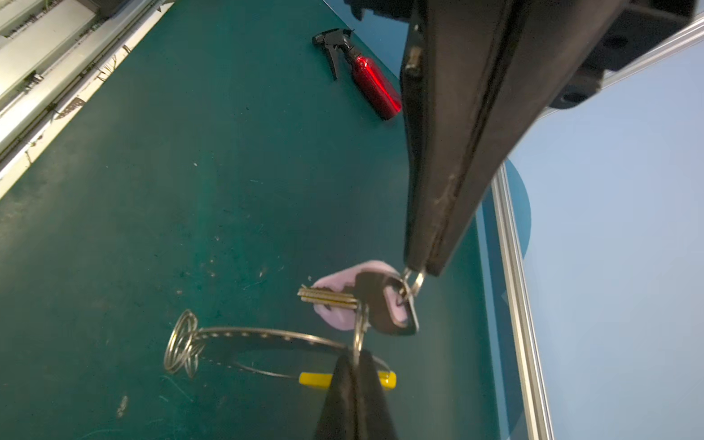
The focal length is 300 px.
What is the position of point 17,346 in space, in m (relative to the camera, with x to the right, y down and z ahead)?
(-0.210, 0.074, 0.194)

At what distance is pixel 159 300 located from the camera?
0.251m

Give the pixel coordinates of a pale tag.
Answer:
(341, 275)

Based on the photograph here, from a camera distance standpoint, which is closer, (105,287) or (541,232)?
(105,287)

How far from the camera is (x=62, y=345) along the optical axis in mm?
208

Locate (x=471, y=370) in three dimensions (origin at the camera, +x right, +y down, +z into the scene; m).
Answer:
(0.203, 0.237, 0.541)

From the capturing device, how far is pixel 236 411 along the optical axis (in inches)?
10.66

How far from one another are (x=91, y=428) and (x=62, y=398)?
0.026m

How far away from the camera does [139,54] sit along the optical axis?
0.287 metres

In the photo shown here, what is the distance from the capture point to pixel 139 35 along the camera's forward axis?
0.957ft

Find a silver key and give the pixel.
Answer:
(383,306)

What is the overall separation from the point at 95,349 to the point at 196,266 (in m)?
0.085

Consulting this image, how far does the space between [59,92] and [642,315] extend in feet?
2.561

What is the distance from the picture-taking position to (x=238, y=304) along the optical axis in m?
0.294

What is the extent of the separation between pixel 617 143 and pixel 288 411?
2.404 feet

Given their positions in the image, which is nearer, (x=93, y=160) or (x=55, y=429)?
(x=55, y=429)

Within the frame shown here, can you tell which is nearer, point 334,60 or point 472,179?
point 472,179

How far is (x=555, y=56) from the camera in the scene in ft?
0.216

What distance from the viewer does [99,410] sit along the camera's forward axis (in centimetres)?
21.3
